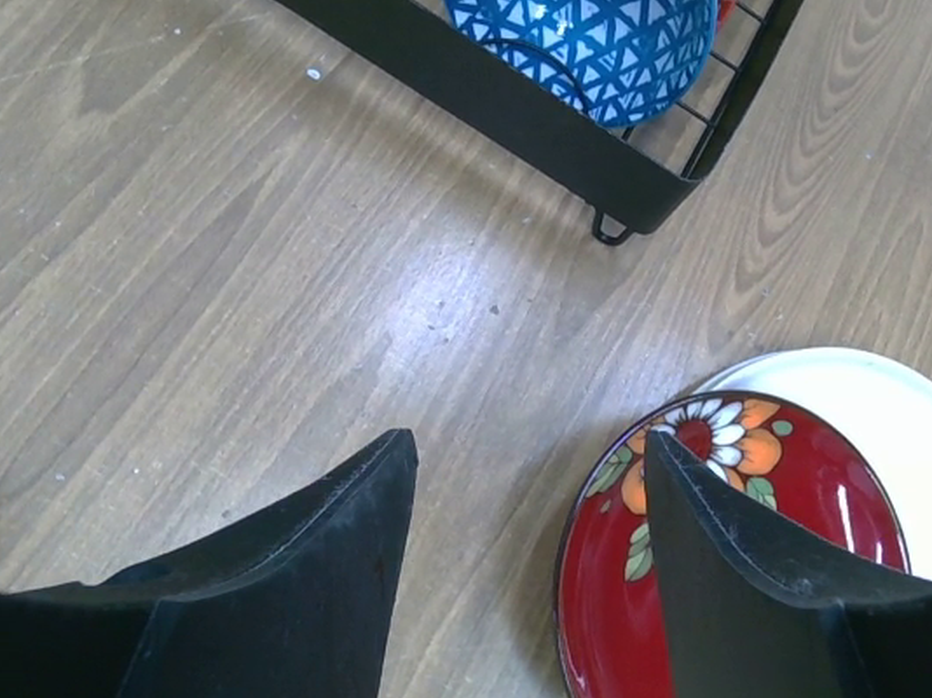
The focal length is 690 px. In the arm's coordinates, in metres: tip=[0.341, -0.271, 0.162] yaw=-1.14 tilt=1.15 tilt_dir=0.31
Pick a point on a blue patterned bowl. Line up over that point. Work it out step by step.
Blue patterned bowl: pixel (606, 16)
Spot straight below the gripper: (459, 492)
Gap right in the picture ≈ 0.056 m
Gap up in the picture ≈ 0.211 m
Picture right, in the arm's axes = (cos(yaw), sin(yaw)) = (cos(-1.14), sin(-1.14)) = (0.418, -0.909)
Picture up, in the arm's axes = (-sin(yaw), cos(yaw)) = (0.909, 0.418)
Move = gap right · picture right + gap up · picture up = 0.056 · (0.418, -0.909) + 0.211 · (0.909, 0.418) = (0.215, 0.037) m
New position = tip + move = (0.341, -0.271) + (0.215, 0.037) = (0.556, -0.234) m
Length of the move = √(0.215² + 0.037²) = 0.218 m
Already lined up (within 0.02 m)? 0.218 ≥ 0.02, so no
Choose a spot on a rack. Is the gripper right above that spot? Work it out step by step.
Rack: pixel (636, 170)
Spot straight below the gripper: (459, 492)
Gap right in the picture ≈ 0.056 m
Gap up in the picture ≈ 0.115 m
Picture right, in the arm's axes = (cos(yaw), sin(yaw)) = (cos(-1.14), sin(-1.14)) = (0.418, -0.909)
Picture up, in the arm's axes = (-sin(yaw), cos(yaw)) = (0.909, 0.418)
Move = gap right · picture right + gap up · picture up = 0.056 · (0.418, -0.909) + 0.115 · (0.909, 0.418) = (0.128, -0.003) m
New position = tip + move = (0.341, -0.271) + (0.128, -0.003) = (0.469, -0.274) m
Length of the move = √(0.128² + (-0.003)²) = 0.128 m
Lined up (within 0.02 m)? 0.128 ≥ 0.02, so no
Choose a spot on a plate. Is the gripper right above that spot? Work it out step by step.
Plate: pixel (768, 447)
Spot straight below the gripper: (459, 492)
Gap right in the picture ≈ 0.126 m
Gap up in the picture ≈ 0.017 m
Picture right, in the arm's axes = (cos(yaw), sin(yaw)) = (cos(-1.14), sin(-1.14)) = (0.418, -0.909)
Picture up, in the arm's axes = (-sin(yaw), cos(yaw)) = (0.909, 0.418)
Move = gap right · picture right + gap up · picture up = 0.126 · (0.418, -0.909) + 0.017 · (0.909, 0.418) = (0.068, -0.107) m
New position = tip + move = (0.341, -0.271) + (0.068, -0.107) = (0.409, -0.378) m
Length of the move = √(0.068² + (-0.107)²) = 0.127 m
Lined up (within 0.02 m)? 0.127 ≥ 0.02, so no
